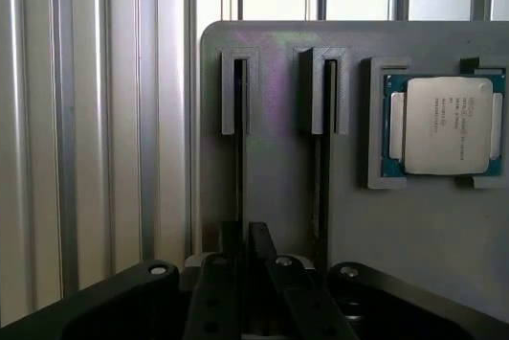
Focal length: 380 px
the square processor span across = 5.1 cm.
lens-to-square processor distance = 16.0 cm.
